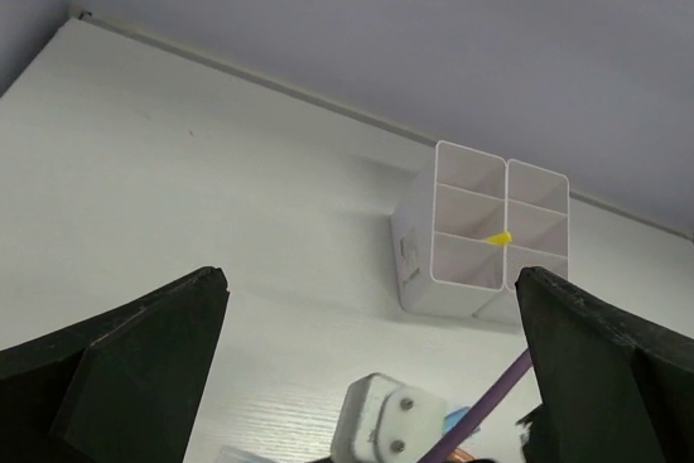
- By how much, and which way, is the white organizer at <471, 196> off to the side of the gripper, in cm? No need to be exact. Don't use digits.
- right: ten centimetres
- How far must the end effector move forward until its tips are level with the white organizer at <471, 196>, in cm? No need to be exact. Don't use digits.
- twenty-nine centimetres
